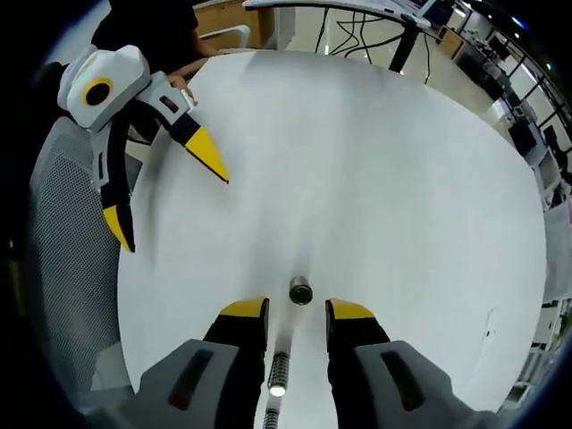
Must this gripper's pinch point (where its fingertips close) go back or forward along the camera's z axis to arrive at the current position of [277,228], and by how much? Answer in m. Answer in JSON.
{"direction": "forward", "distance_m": 0.058}

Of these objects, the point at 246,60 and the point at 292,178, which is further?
the point at 246,60

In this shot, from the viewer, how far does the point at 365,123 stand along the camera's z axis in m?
0.217

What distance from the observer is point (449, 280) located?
0.168m

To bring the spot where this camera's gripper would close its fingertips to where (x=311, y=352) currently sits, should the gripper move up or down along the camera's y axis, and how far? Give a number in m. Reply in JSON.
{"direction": "down", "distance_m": 0.073}

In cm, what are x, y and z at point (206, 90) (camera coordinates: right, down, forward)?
(-14.3, -21.0, 23.6)

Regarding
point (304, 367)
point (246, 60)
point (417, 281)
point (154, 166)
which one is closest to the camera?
point (304, 367)

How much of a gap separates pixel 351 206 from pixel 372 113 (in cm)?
14.9

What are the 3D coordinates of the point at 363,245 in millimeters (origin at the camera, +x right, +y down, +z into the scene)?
(71, 28, 180)

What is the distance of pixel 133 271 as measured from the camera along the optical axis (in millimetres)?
169

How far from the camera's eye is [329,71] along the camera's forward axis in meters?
0.246

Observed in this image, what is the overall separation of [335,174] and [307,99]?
124 mm

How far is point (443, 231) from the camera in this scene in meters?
0.183

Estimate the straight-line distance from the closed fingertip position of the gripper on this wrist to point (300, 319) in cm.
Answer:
5.1

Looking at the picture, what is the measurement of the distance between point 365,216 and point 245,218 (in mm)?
123

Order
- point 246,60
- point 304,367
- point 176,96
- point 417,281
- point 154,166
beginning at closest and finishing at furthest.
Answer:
1. point 176,96
2. point 304,367
3. point 417,281
4. point 154,166
5. point 246,60

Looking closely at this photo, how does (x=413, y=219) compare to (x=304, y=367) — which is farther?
(x=413, y=219)

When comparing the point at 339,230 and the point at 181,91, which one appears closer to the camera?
the point at 181,91

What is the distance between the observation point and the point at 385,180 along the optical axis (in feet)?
0.646

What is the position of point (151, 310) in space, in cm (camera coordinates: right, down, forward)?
(-16.8, 11.1, 15.8)

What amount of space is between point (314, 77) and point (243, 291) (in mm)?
315

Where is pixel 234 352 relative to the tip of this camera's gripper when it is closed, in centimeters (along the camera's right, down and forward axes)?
(-2.6, -1.0, -6.9)

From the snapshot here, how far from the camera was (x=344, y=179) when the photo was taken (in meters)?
0.197

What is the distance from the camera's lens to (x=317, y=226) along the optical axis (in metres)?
0.184

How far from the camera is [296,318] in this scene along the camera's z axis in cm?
16.3

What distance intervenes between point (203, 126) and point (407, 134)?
28.7cm
